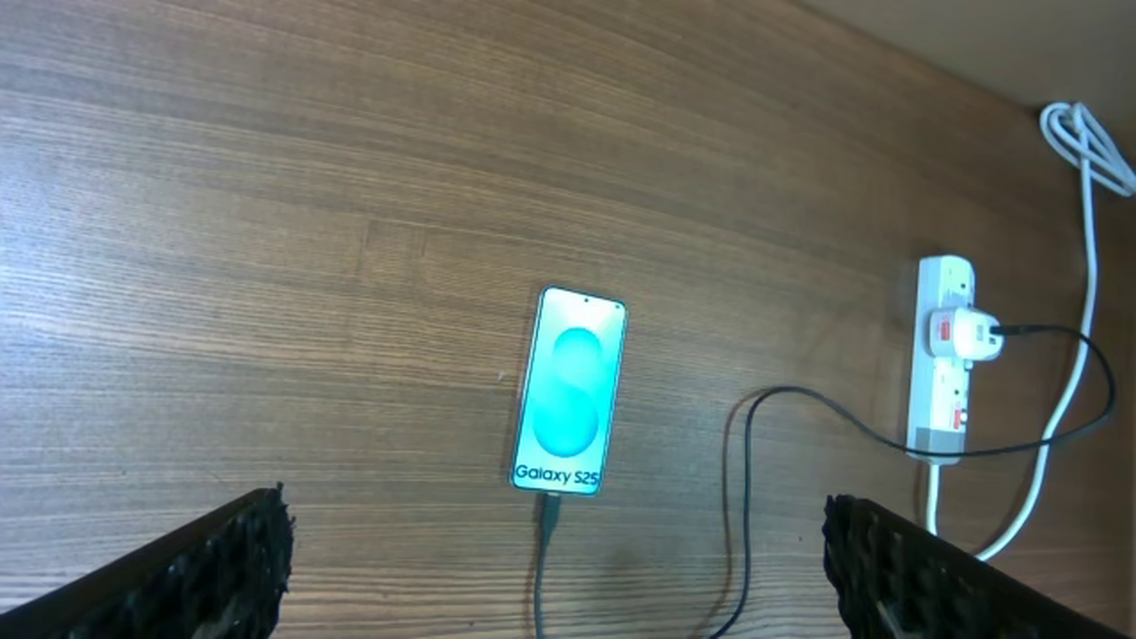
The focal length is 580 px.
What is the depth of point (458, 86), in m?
0.41
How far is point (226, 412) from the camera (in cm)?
34.1
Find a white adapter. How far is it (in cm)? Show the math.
Pixel: (955, 339)
Edge pixels: (950, 451), (964, 259)
Apparent size = √((964 - 950)² + (451 - 259)²) = 193 px
Physical size ≈ 19.1 cm
Distance = focal length × physical size / apparent size = 580 × 19.1 / 193 = 57.4 cm
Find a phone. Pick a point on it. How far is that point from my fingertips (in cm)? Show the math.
Where the fingertips would meet: at (563, 524), depth ≈ 9.5 cm
Phone: at (581, 320), depth ≈ 42.5 cm
Forward = object depth - fingertip depth = 42.5 - 9.5 = 33.0 cm
Right of the fingertips ≈ 1.0 cm
Down from the fingertips ≈ -3.4 cm
Straight-line distance = √(forward² + right² + down²) = √(33.0² + 1.0² + (-3.4)²) = 33.2 cm
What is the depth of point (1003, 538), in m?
0.61
